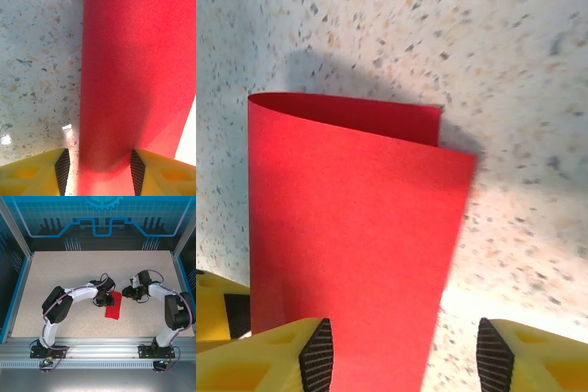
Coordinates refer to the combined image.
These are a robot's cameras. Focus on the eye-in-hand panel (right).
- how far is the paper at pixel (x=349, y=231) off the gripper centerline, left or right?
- Close to 0.020 m to the left.
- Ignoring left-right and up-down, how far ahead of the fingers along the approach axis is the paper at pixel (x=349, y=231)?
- Close to 0.056 m.
